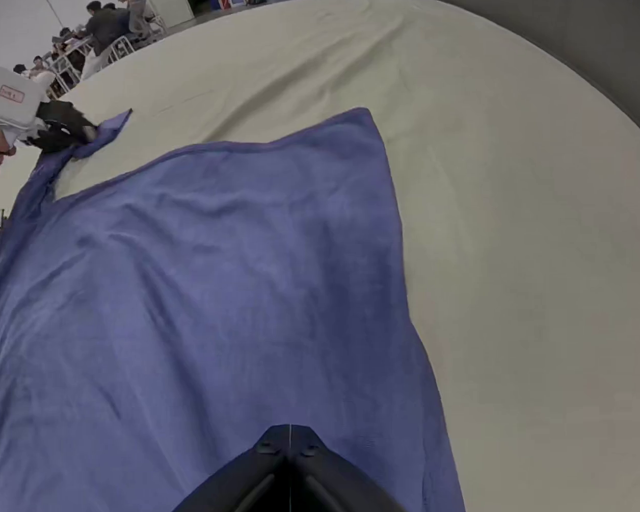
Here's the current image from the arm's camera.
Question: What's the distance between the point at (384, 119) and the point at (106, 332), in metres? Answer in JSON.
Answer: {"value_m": 0.263}

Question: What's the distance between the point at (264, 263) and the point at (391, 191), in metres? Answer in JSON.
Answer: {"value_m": 0.089}

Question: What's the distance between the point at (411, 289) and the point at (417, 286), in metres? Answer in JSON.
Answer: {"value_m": 0.003}

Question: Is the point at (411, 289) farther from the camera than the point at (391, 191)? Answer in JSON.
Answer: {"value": false}

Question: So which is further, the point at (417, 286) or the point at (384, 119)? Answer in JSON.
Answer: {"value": "point at (384, 119)"}

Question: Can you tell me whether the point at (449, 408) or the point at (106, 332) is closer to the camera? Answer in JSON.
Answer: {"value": "point at (449, 408)"}

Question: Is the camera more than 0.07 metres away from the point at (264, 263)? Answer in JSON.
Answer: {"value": true}

